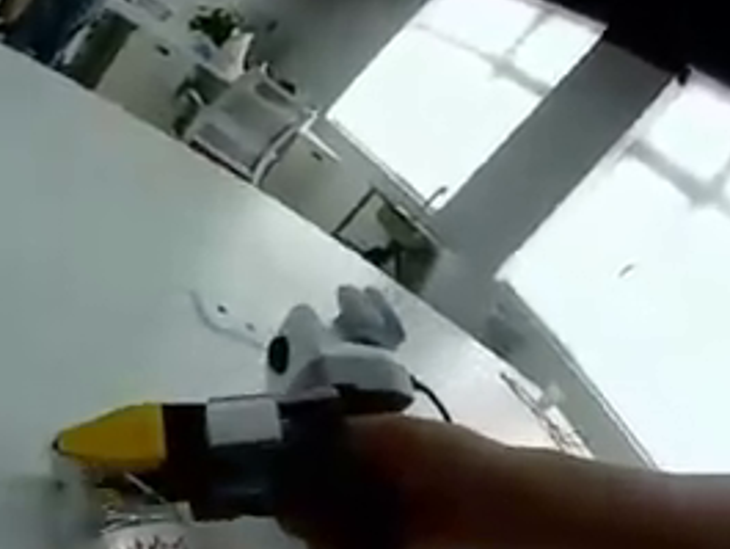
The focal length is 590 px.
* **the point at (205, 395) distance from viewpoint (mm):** 416
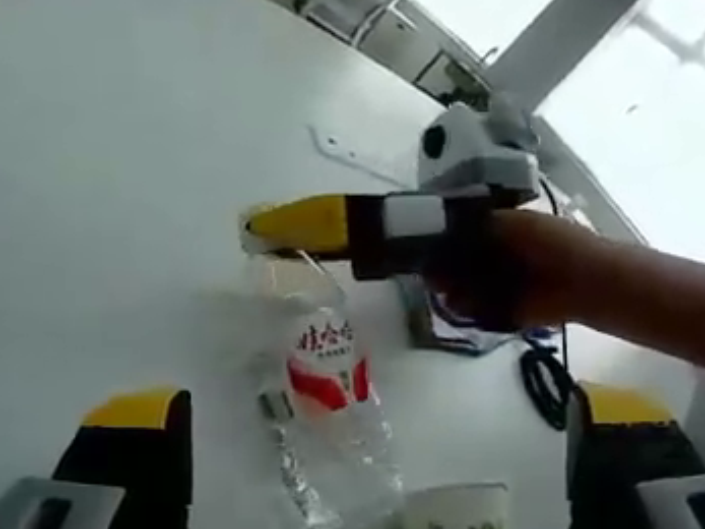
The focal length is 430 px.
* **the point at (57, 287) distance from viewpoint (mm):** 192
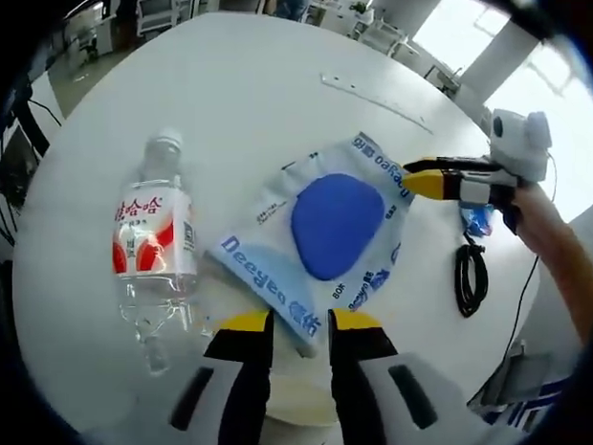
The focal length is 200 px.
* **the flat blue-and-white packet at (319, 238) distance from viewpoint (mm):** 157
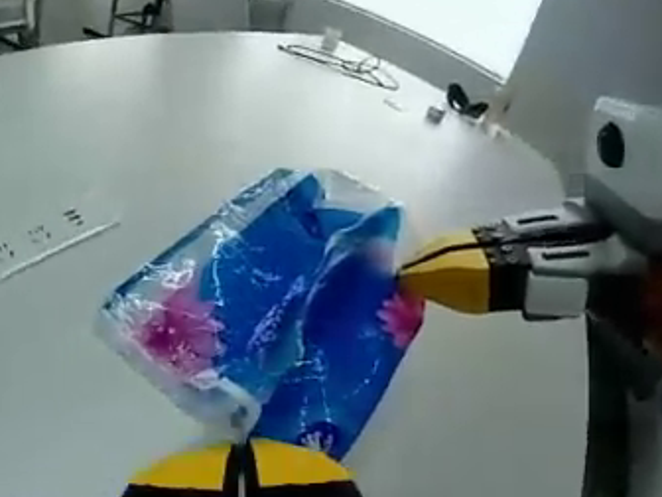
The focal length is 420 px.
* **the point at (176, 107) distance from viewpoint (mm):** 618
